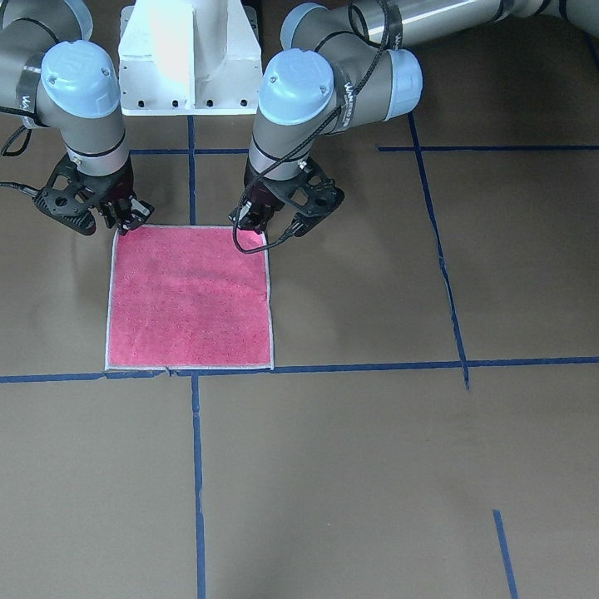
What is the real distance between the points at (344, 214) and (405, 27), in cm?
29.9
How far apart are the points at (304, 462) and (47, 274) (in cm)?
47.5
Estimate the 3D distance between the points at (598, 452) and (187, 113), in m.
0.835
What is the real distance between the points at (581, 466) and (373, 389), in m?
0.304
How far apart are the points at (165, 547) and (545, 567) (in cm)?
49.1
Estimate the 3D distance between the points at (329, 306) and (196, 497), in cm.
34.1
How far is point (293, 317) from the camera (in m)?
0.878
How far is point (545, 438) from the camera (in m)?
0.815
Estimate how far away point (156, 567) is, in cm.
72.6
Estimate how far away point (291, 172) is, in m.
0.725
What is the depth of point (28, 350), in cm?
83.9
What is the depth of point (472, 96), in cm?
107.2
